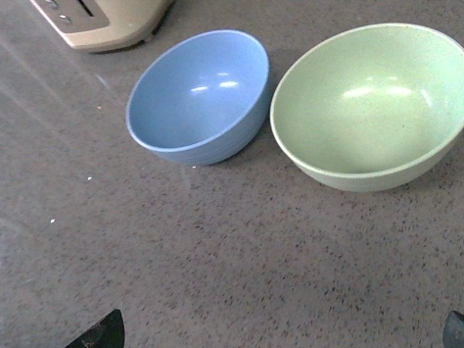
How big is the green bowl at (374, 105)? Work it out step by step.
Actual span ≈ 13.3 cm
Edges: (306, 172), (443, 34)
Span in the image = sqrt((443 - 306)^2 + (172 - 34)^2) = 194 px
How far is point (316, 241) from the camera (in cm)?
29.2
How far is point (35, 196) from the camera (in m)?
0.435
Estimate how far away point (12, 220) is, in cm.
43.3
